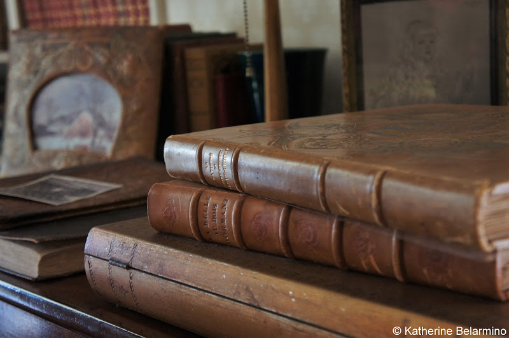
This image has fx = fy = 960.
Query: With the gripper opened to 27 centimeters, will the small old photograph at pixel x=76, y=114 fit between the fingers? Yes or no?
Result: yes
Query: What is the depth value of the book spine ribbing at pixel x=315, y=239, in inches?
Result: approximately 27.9 inches
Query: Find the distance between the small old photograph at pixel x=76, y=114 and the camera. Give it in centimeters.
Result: approximately 138.6 centimeters
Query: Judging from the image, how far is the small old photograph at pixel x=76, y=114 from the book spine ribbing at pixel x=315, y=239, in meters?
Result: approximately 0.752 meters
